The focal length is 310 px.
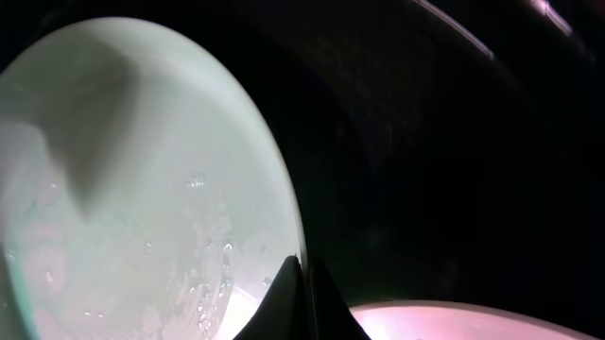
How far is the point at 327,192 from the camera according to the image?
0.389 feet

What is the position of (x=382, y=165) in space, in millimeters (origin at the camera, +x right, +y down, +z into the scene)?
(30, -1, 112)

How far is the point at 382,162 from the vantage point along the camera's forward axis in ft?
0.368

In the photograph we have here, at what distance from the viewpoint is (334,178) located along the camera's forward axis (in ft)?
0.386

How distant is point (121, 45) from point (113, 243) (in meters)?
0.081

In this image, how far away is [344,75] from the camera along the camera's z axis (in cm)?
11.3

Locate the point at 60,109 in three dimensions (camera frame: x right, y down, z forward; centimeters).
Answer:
(-10.5, -2.6, 13.4)

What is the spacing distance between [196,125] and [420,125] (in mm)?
83

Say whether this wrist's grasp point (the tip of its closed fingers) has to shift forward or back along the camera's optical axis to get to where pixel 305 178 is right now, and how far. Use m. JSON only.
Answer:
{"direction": "forward", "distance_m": 0.026}

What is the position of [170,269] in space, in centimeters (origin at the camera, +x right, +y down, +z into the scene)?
(-5.2, 4.0, 12.2)

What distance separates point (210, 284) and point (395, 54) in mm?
109

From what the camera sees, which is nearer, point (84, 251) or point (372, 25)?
point (372, 25)

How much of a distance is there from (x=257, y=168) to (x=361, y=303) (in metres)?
0.065

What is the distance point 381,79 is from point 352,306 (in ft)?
0.283

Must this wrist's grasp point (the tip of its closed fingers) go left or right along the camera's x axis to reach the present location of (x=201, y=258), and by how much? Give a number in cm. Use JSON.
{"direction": "left", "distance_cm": 3.8}

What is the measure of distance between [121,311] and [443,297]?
0.128 m

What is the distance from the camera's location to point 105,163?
0.130 metres

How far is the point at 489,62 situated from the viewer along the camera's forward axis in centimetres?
9.7

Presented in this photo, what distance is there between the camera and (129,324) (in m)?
0.127

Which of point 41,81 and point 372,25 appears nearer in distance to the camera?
point 372,25

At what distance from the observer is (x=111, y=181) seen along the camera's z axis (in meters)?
0.130

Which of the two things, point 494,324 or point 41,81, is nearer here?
point 494,324

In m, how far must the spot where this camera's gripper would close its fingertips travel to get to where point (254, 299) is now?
0.028

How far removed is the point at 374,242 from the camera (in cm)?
11.3

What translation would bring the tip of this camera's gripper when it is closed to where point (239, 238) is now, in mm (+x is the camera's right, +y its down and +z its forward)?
(-22, -9, 19)
